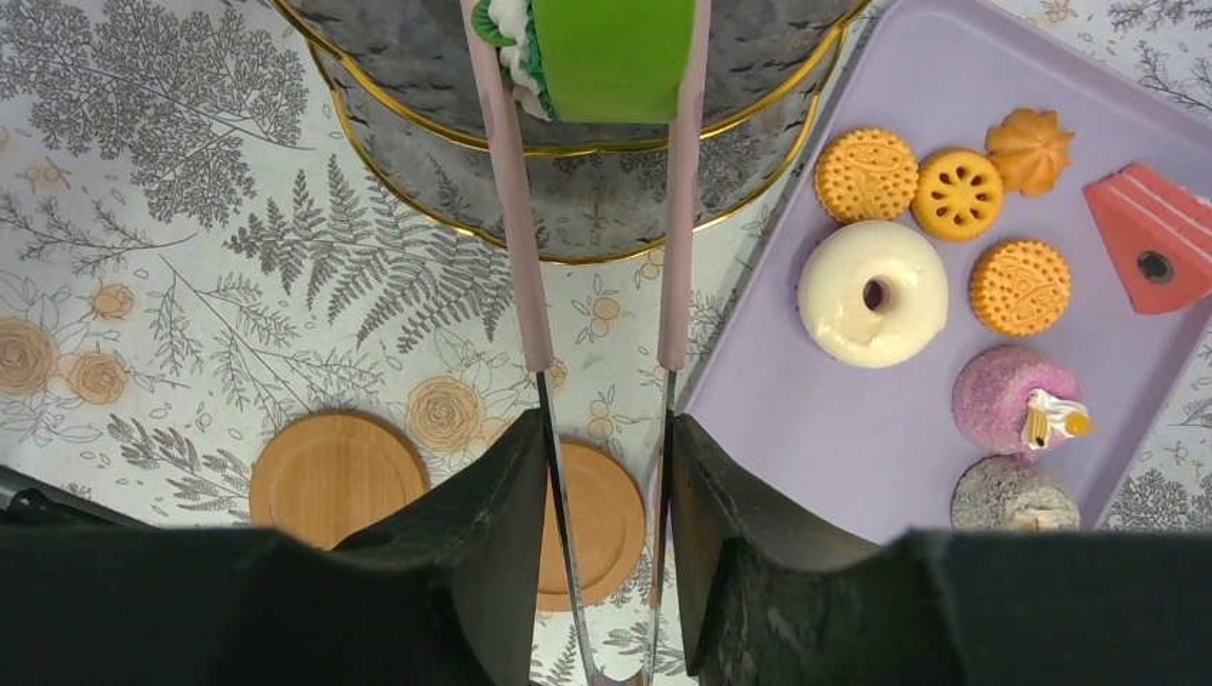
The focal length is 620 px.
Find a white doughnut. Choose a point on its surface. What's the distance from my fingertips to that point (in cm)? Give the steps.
Where the fingertips would meet: at (608, 426), depth ≈ 14.9 cm
White doughnut: at (872, 267), depth ≈ 28.1 cm
Ahead = object depth - fingertip depth = 28.1 - 14.9 = 13.2 cm
Right of the fingertips ≈ 12.0 cm
Down from the fingertips ≈ -5.6 cm
Distance = √(ahead² + right² + down²) = √(13.2² + 12.0² + (-5.6)²) = 18.7 cm
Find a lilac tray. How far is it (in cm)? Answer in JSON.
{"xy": [839, 429], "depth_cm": 31.9}
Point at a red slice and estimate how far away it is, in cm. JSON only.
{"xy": [1151, 217], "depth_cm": 29.4}
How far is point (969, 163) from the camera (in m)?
0.301
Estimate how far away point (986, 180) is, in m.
0.303
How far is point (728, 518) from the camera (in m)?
0.082
